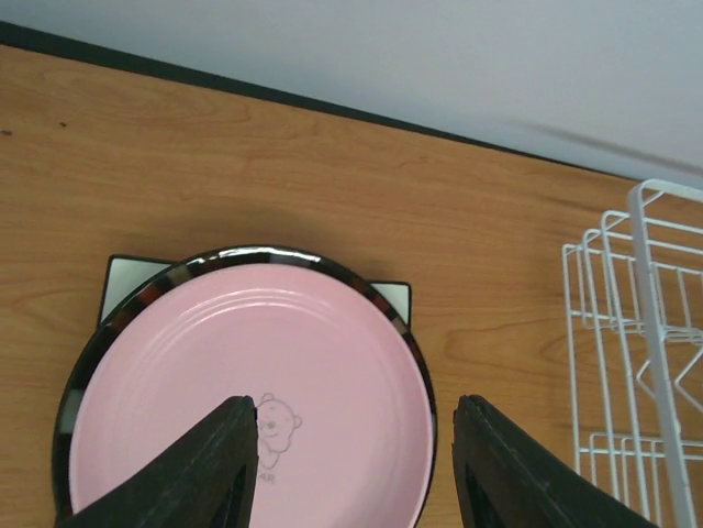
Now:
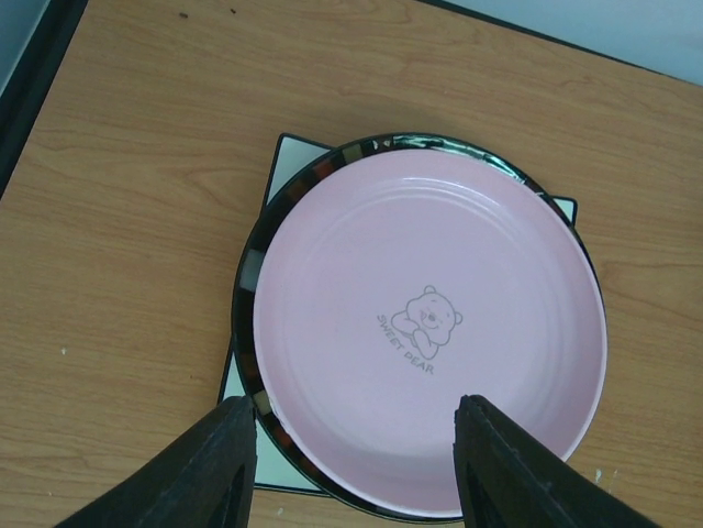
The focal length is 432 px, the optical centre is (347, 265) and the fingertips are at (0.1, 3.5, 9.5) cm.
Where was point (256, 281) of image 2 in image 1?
[74, 425]
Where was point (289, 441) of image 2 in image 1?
out of view
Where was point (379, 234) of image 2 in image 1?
[215, 349]
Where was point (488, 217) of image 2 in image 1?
[321, 318]
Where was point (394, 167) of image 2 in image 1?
[223, 284]
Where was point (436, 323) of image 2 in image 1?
[276, 431]
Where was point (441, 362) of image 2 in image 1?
[281, 469]
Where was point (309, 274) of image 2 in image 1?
[141, 401]
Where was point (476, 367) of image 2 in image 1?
[318, 467]
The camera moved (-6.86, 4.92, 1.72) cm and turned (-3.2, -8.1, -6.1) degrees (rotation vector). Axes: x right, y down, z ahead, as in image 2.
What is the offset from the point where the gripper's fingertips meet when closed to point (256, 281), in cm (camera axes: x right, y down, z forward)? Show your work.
In image 1: (74, 425)
Lens distortion: small
Corrected for the turn = (74, 425) rotated by (3.2, 8.1, 6.1) degrees = (144, 363)
Disparity in x = 144 - 256 = -112 px
Pixels from centre = 144 - 347 = -203 px
Depth = (focal length * move right - pixels from centre * move ahead) / disparity = (432 * (-6.86) - (-203) * 1.72) / (-112) = (-2963.52 - (-349.16)) / (-112) = -2614.36 / (-112) = 23.3 cm
Right of the camera = (x - centre x) * depth / focal length = (256 - 347) * 23.3 / 432 = -4.9 cm
Down from the camera = (y - centre y) * depth / focal length = (281 - 265) * 23.3 / 432 = 0.9 cm
Offset = (right, down, depth) - fingertips = (-4.9, 0.9, 23.3) - (0.1, 3.5, 9.5) = (-5.0, -2.6, 13.8) cm
Between the fingers? no
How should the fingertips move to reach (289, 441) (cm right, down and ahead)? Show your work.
In image 1: out of view, so can't triangulate
Depth ≈ 22.0 cm
Right of the camera = (x - centre x) * depth / focal length = (289 - 347) * 22.0 / 432 = -3.0 cm
Down from the camera = (y - centre y) * depth / focal length = (441 - 265) * 22.0 / 432 = 9.0 cm
Offset = (right, down, depth) - fingertips = (-3.0, 9.0, 22.0) - (0.1, 3.5, 9.5) = (-3.1, 5.5, 12.5) cm
Between the fingers? no
